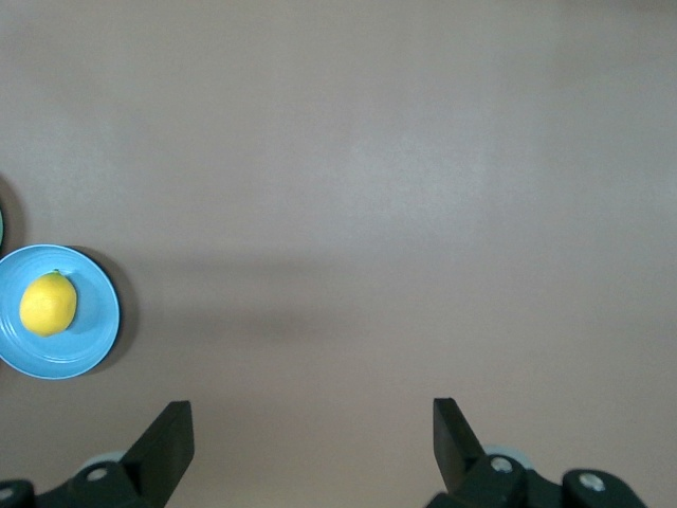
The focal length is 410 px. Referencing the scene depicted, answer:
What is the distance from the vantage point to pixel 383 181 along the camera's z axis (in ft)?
1.956

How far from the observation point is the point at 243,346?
61.9 centimetres

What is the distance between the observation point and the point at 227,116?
587mm

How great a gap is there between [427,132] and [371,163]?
9.2 centimetres

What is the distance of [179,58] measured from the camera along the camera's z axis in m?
0.579

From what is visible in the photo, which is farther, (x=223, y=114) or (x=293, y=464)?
(x=293, y=464)

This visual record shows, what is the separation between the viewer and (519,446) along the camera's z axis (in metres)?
0.635

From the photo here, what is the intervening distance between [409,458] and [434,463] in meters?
0.039

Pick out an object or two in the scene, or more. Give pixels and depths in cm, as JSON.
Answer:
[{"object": "blue plate", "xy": [96, 318], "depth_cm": 60.8}, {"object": "lemon", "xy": [48, 304], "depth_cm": 54.9}]

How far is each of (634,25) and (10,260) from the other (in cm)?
95.6

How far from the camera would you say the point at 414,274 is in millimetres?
609

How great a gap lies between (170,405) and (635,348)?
0.706 meters

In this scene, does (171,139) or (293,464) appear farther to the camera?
(293,464)

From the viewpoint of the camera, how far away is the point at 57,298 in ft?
1.827

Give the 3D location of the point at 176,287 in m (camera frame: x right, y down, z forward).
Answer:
(-0.246, 0.047, 0.610)

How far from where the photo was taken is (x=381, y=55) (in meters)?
0.580

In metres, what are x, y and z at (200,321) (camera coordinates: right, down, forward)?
(-0.211, 0.099, 0.615)
